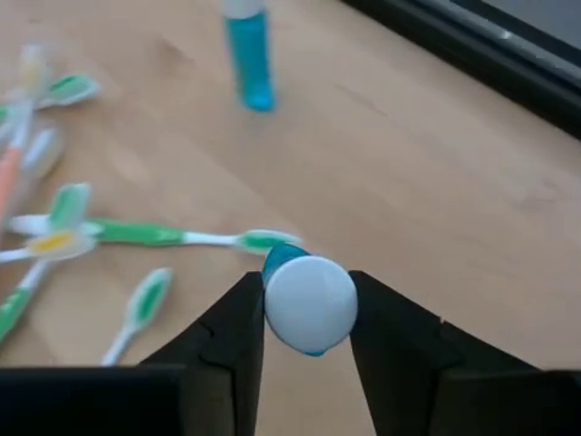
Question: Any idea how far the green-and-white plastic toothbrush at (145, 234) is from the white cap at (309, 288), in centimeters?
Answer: 15.7 centimeters or so.

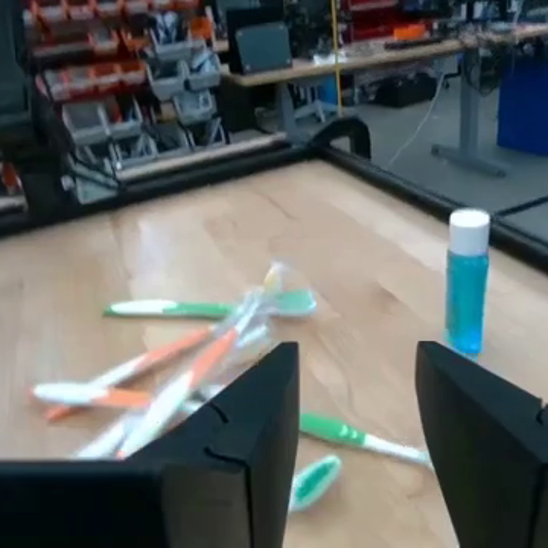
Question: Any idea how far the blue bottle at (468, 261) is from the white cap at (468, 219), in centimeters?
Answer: 2.4 centimeters or so.

